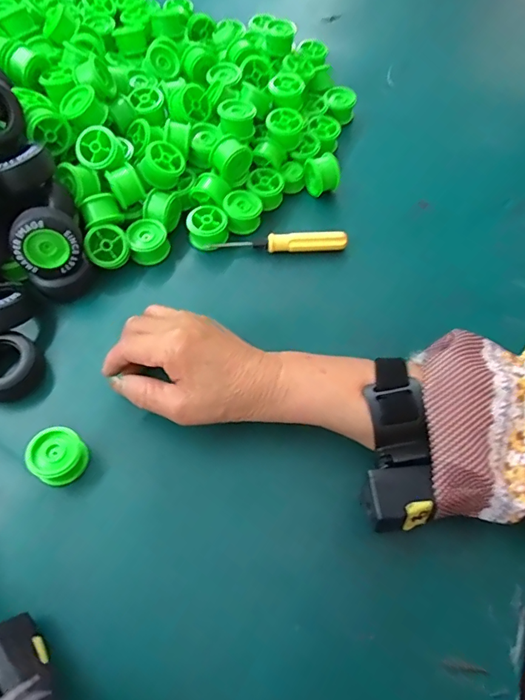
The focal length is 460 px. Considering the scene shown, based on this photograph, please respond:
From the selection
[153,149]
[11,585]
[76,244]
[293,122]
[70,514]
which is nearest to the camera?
[11,585]

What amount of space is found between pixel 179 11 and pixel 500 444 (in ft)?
1.79

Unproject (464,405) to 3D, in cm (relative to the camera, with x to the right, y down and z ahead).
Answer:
(12.1, 3.3, 27.5)

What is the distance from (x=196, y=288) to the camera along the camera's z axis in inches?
15.37

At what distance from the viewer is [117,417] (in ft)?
1.13

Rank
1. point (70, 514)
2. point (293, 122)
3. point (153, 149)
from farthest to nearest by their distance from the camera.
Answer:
1. point (293, 122)
2. point (153, 149)
3. point (70, 514)

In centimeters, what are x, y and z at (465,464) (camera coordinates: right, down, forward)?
(11.6, 6.5, 26.3)

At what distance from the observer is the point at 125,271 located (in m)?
0.39

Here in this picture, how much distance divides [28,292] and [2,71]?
0.19 metres

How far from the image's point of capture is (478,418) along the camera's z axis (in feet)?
0.90

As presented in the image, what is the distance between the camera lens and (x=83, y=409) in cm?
34.2

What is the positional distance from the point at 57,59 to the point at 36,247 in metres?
0.20

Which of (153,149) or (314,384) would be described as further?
(153,149)

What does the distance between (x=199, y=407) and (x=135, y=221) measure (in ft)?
0.62

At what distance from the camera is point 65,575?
0.28 metres

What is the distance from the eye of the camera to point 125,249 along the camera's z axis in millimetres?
377

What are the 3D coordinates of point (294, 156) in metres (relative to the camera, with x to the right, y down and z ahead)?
(0.030, -0.181, 0.431)

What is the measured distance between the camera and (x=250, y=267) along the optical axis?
400mm

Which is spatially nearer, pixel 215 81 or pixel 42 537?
pixel 42 537

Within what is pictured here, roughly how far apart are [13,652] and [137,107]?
41.7cm

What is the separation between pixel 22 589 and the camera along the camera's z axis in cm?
27.3

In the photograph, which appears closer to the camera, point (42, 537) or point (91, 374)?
point (42, 537)

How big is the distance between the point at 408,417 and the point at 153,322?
0.18 m
